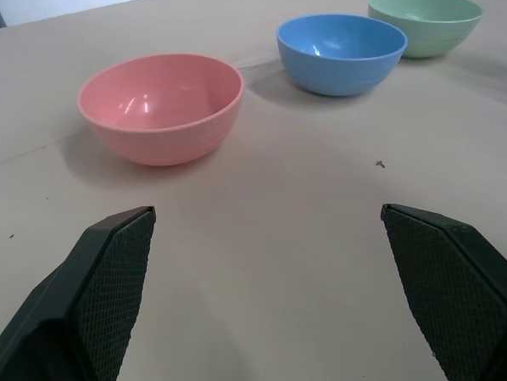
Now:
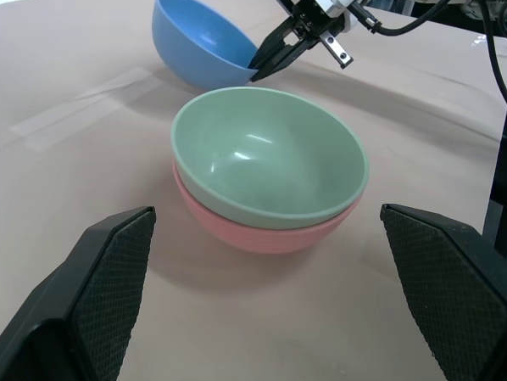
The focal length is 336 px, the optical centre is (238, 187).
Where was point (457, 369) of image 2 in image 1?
on the gripper
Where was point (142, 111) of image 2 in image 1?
[265, 91]
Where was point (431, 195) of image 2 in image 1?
out of view
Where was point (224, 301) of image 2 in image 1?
[340, 277]
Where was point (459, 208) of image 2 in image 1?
out of view
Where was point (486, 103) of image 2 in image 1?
out of view
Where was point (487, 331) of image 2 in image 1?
on the gripper
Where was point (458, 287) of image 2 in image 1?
on the gripper
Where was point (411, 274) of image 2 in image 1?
on the gripper
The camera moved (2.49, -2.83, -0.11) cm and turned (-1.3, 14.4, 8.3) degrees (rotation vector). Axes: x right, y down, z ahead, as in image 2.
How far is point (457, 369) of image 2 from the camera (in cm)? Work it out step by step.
In image 1: it moves with the camera, so can't triangulate
Depth by eye: about 6.8 cm
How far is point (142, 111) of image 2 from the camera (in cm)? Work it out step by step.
In image 1: (265, 91)
Lens distortion: small
Corrected for the turn = (265, 91) rotated by (1.3, -14.4, -8.3) degrees = (165, 84)
Disparity in y = 84 - 111 = -27 px
Pixels from centre = 84 - 187 = -103 px
Depth = (focal length * move down - pixels from centre * move ahead) / disparity = (336 * (-2.83) - (-103) * (-0.11)) / (-27) = (-950.88 - 11.33) / (-27) = -962.21 / (-27) = 35.6 cm
